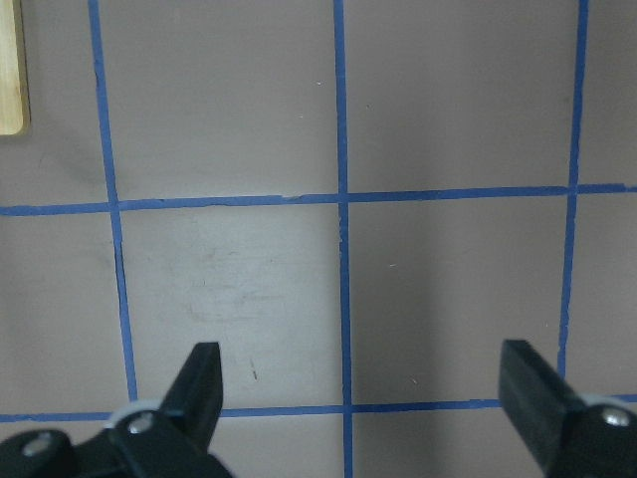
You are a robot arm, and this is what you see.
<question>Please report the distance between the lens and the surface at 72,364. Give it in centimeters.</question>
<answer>51.4 cm</answer>
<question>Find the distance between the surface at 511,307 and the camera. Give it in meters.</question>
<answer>0.507 m</answer>
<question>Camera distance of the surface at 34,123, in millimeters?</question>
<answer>470 mm</answer>
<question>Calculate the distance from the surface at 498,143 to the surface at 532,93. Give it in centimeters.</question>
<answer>6.0 cm</answer>
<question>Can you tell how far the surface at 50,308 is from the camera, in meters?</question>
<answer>0.503 m</answer>
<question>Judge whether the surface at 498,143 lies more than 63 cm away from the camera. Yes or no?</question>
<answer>No</answer>
